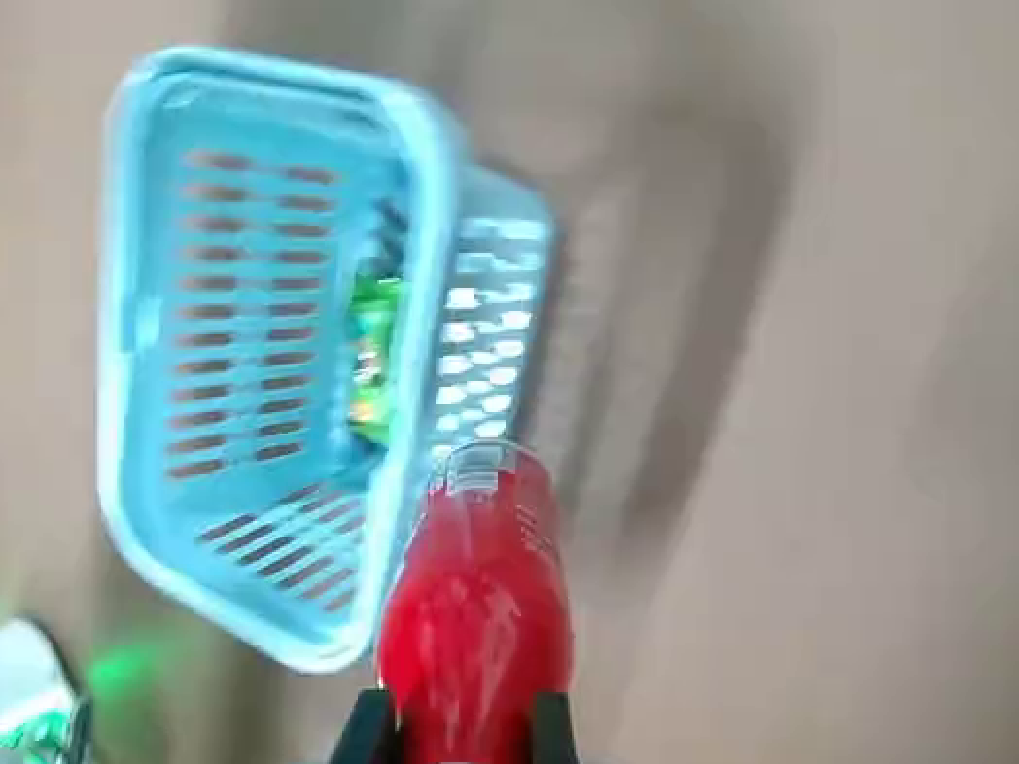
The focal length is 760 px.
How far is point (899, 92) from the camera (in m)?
0.39
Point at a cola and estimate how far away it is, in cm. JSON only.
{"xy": [473, 634], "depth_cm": 16.7}
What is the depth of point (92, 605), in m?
0.88
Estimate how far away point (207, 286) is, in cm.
49.1
